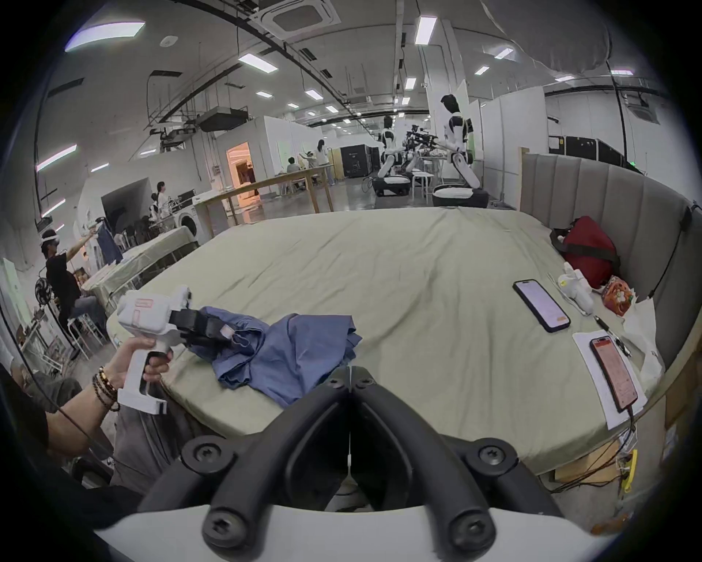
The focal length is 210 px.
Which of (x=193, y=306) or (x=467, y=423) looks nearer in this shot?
(x=467, y=423)

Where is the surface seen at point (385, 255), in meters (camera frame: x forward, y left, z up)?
(0.605, -0.102, 0.075)

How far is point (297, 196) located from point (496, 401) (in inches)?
258.17

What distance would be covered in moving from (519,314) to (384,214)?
0.817m

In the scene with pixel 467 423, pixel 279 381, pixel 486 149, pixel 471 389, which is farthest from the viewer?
pixel 486 149

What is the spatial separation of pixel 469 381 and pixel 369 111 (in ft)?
30.549

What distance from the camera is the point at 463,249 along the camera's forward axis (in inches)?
22.81

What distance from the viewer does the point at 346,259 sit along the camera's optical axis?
0.615 metres

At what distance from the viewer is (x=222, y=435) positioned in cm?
24.0

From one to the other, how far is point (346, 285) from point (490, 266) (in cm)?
39.3

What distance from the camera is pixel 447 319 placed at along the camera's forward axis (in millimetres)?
355

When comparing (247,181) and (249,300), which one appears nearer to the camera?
(249,300)

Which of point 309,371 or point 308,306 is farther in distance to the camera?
point 308,306

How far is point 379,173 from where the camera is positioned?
358.1 centimetres

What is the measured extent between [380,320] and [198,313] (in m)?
0.325

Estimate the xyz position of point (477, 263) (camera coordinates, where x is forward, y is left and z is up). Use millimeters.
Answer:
(498, -344, 48)

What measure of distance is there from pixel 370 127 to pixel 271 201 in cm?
492.0

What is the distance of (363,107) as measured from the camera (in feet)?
20.862

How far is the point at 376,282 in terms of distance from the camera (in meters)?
0.489

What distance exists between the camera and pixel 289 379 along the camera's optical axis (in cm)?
27.1

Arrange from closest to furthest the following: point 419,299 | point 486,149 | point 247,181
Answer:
point 419,299 → point 486,149 → point 247,181

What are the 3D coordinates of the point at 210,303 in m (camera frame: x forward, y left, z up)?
(0.506, 0.404, -0.065)

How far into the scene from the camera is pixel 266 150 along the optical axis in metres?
5.823
